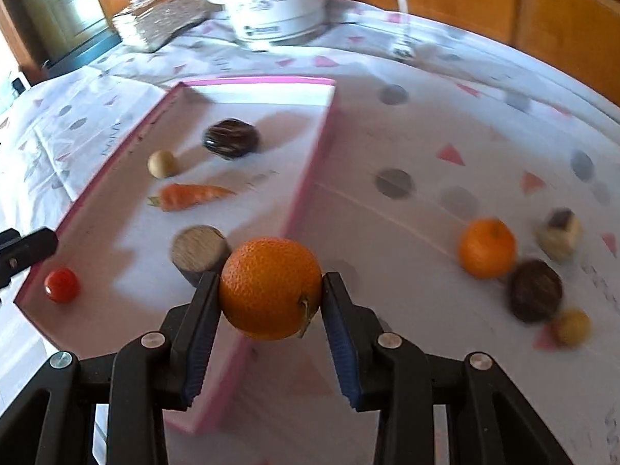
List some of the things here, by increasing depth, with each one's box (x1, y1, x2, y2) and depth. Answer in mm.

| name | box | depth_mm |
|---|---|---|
| dark brown round object | [170, 225, 231, 287] | 185 |
| red cherry tomato | [44, 268, 81, 303] | 192 |
| small orange carrot | [148, 183, 235, 212] | 233 |
| white pink tray | [15, 76, 335, 433] | 235 |
| dark brown round object | [203, 118, 259, 160] | 249 |
| beige round nut | [148, 150, 178, 179] | 261 |

